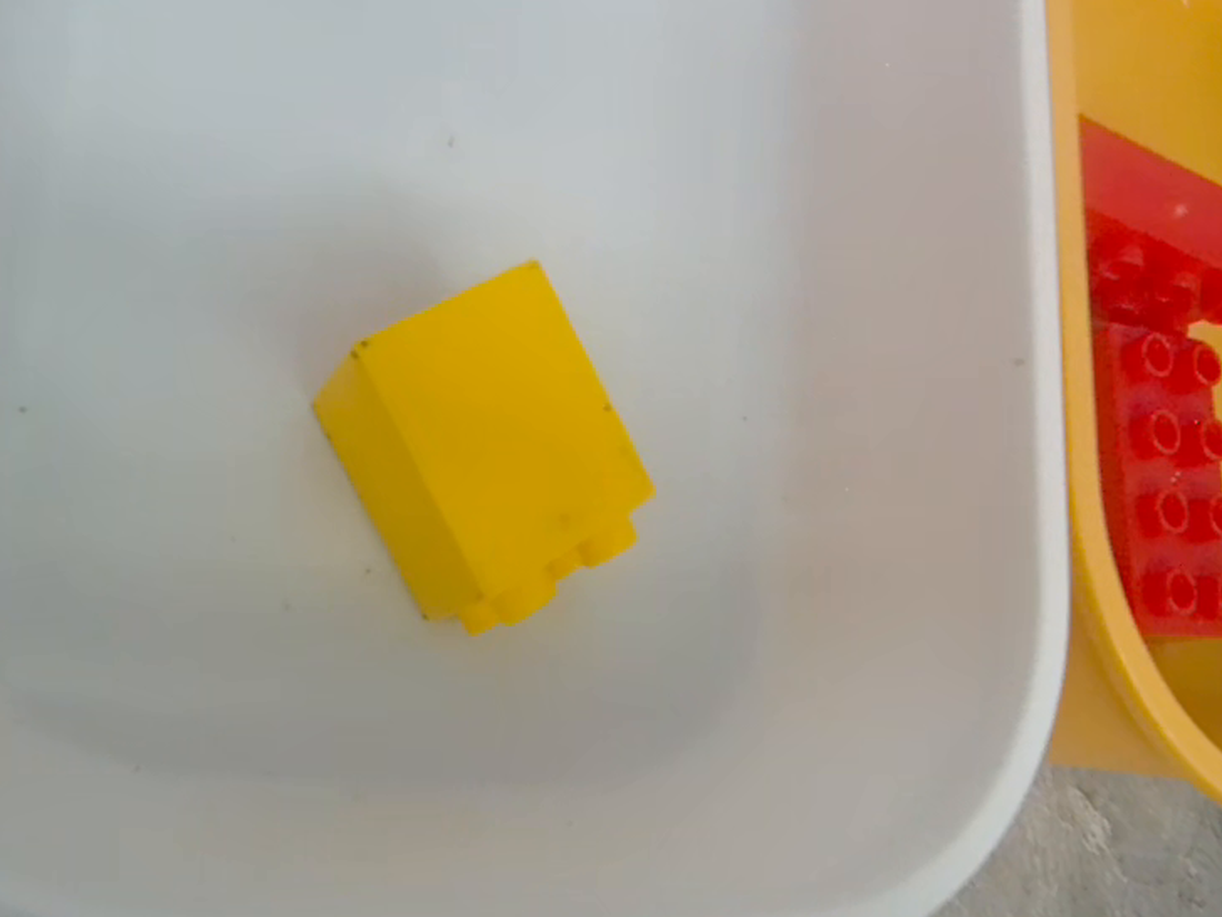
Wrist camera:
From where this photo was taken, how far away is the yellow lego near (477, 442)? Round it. ~16 centimetres
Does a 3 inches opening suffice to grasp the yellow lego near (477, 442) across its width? yes
